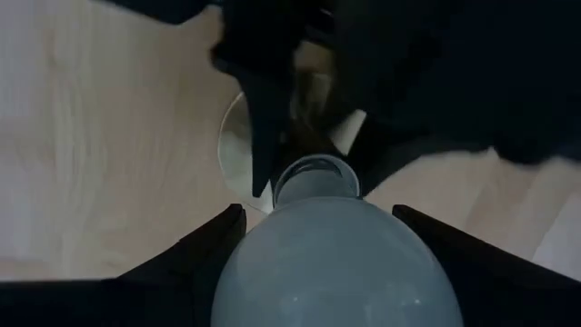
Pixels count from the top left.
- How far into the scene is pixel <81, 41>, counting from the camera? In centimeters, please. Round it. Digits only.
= 16
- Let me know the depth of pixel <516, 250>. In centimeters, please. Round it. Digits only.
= 26
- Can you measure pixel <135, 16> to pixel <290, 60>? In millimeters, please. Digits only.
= 115
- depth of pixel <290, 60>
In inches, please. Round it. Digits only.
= 4
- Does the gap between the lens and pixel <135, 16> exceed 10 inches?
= no
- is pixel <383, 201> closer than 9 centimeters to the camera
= no
